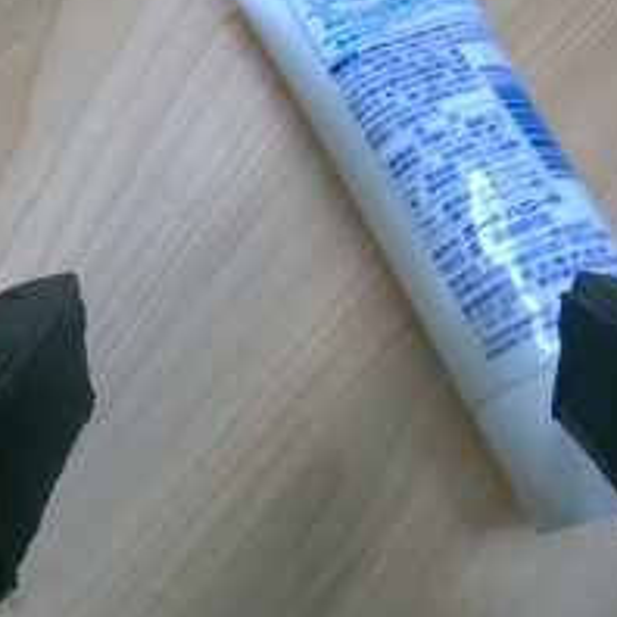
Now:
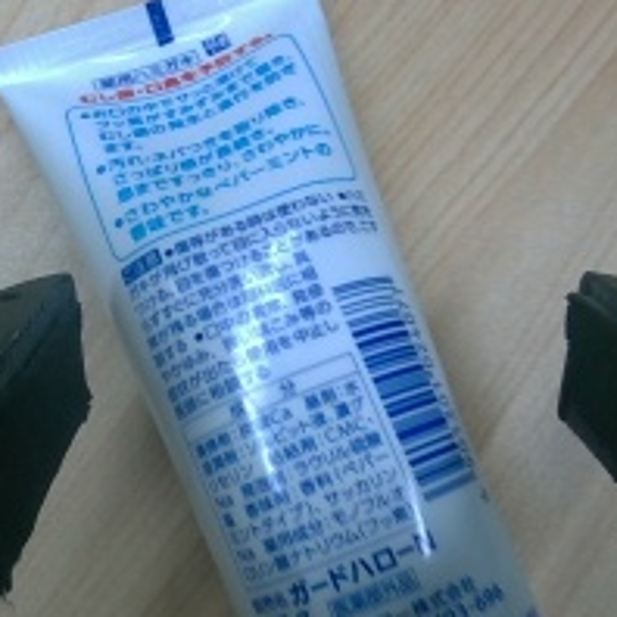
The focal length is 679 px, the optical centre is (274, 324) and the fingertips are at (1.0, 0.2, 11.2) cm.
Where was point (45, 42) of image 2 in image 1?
out of view
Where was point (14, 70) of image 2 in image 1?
out of view
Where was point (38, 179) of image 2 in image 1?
[248, 49]
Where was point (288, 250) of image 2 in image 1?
[446, 47]
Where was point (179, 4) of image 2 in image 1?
out of view
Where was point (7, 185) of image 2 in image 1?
[224, 57]
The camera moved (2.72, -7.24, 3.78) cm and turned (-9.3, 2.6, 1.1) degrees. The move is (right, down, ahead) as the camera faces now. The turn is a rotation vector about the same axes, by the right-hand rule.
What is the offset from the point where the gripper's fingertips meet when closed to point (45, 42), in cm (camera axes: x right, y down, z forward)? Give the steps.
Match in image 1: out of view, so can't triangulate
Depth ~ 11.8 cm
Right of the camera = (x - centre x) * depth / focal length = (45 - 274) * 11.8 / 679 = -4.0 cm
Down from the camera = (y - centre y) * depth / focal length = (42 - 324) * 11.8 / 679 = -4.9 cm
Offset = (right, down, depth) - fingertips = (-4.0, -4.9, 11.8) - (1.0, 0.2, 11.2) = (-5.0, -5.1, 0.6) cm
Between the fingers? no
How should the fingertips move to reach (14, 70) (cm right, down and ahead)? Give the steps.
Match in image 1: out of view, so can't triangulate
Depth ~ 11.7 cm
Right of the camera = (x - centre x) * depth / focal length = (14 - 274) * 11.7 / 679 = -4.5 cm
Down from the camera = (y - centre y) * depth / focal length = (70 - 324) * 11.7 / 679 = -4.4 cm
Offset = (right, down, depth) - fingertips = (-4.5, -4.4, 11.7) - (1.0, 0.2, 11.2) = (-5.5, -4.6, 0.5) cm
Between the fingers? no
